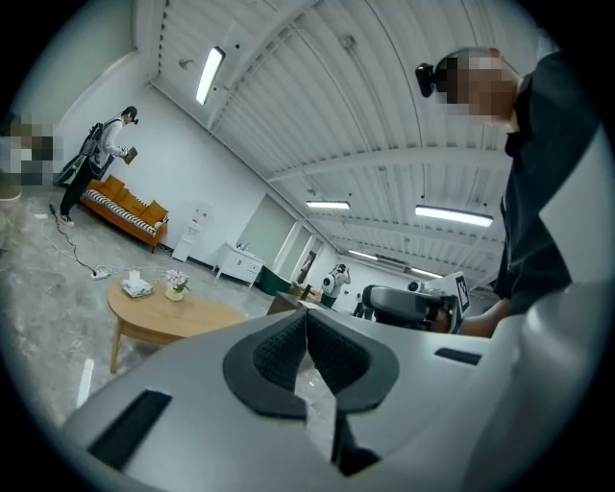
The distance from the camera to point column 185, row 242 is two hundred forty-five centimetres.
distance from point column 185, row 223 to point column 263, row 308 is roughly two hundred fifty-one centimetres
The camera depth at point column 256, row 123 is two hundred eleven centimetres.
The distance between the camera and point column 242, row 253 comes out to three hundred twenty-six centimetres.
